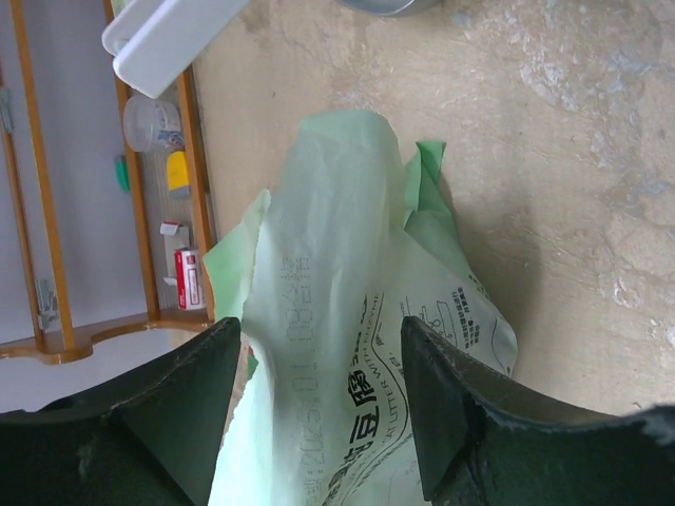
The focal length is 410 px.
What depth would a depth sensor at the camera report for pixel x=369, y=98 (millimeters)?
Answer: 312
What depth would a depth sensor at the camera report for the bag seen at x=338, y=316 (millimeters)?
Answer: 126
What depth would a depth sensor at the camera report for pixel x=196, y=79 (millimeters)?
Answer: 459
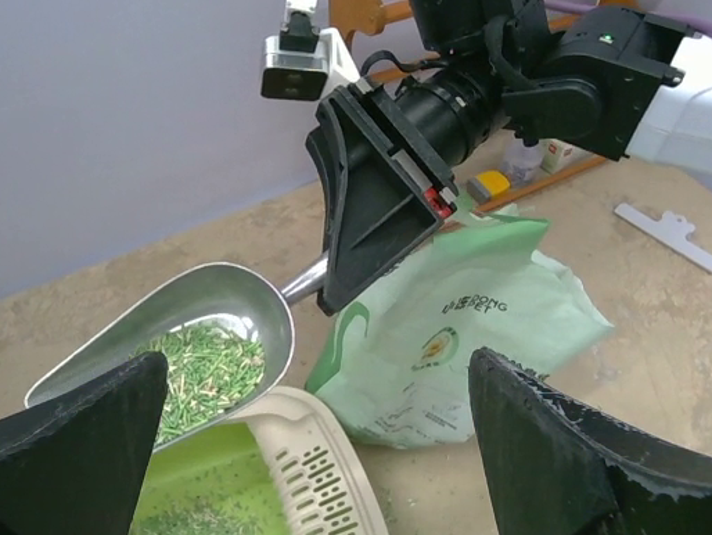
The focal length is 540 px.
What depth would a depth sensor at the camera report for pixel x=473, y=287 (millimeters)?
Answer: 417
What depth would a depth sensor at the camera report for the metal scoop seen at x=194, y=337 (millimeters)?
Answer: 305
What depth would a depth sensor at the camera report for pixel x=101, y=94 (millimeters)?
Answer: 602
